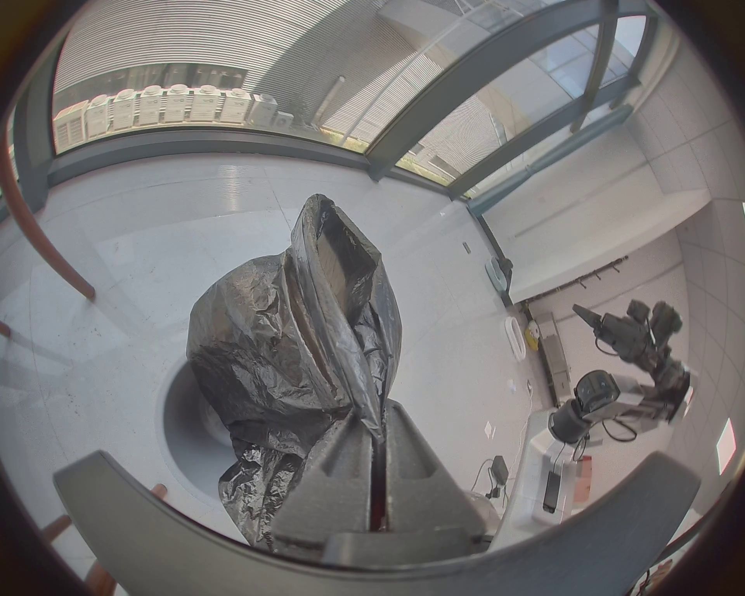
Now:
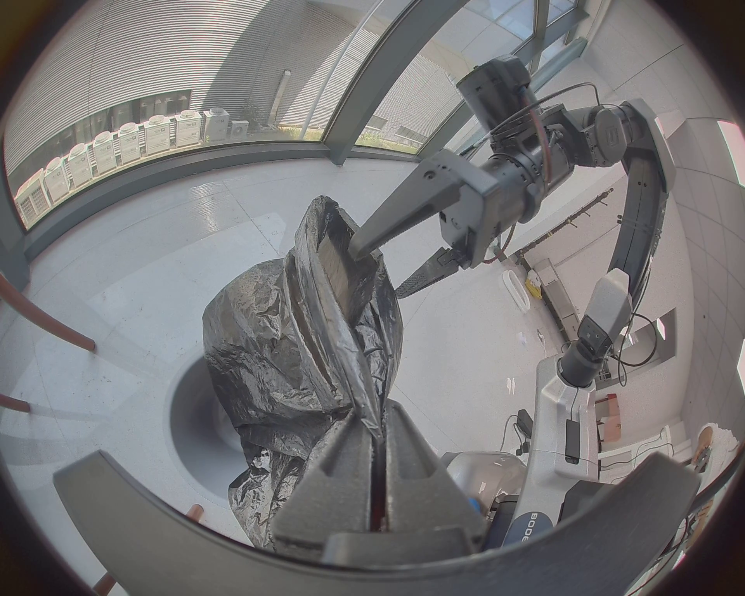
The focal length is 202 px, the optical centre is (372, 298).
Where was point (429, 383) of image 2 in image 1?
[417, 413]
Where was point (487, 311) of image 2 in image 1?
[484, 353]
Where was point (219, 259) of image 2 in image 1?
[240, 242]
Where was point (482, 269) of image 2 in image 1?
[486, 309]
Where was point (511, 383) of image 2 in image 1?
[491, 428]
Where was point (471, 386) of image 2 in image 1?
[455, 423]
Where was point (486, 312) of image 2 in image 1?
[483, 353]
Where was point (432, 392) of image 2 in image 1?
[418, 421]
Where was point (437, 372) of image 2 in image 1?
[427, 403]
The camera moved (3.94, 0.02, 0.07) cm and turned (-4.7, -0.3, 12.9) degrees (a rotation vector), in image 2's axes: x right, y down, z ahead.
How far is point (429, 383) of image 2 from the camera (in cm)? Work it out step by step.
Match in image 1: (417, 413)
Lens distortion: too large to triangulate
Depth ≈ 67.7 cm
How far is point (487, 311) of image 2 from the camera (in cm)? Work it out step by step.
Match in image 1: (484, 353)
Lens distortion: too large to triangulate
Depth ≈ 119.9 cm
